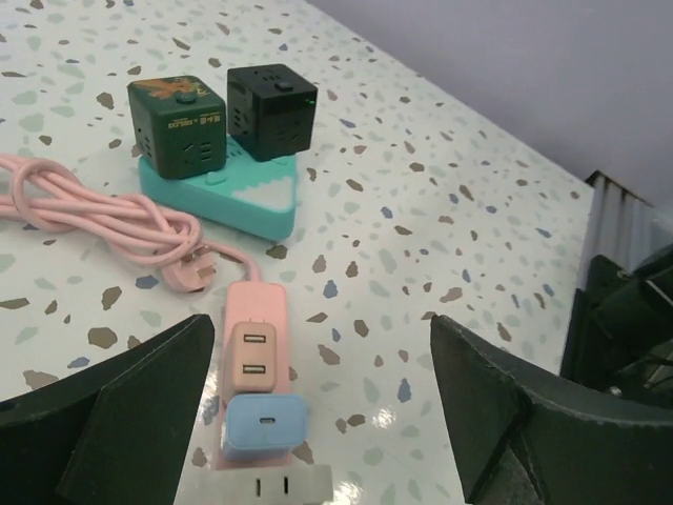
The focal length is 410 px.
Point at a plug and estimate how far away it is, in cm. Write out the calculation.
Pixel: (187, 276)
Edge pixels: (169, 286), (215, 259)
Size in the image = sqrt((215 - 169)**2 + (286 - 259)**2) = 53 px
Real size ~ 3.7 cm
Distance from the camera = focal length * real size / size in the image = 410 * 3.7 / 53 = 28.6 cm
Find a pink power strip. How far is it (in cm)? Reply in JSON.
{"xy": [253, 302], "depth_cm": 29.6}
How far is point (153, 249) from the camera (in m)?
0.316
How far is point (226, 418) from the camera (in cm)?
20.8
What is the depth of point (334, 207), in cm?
41.3
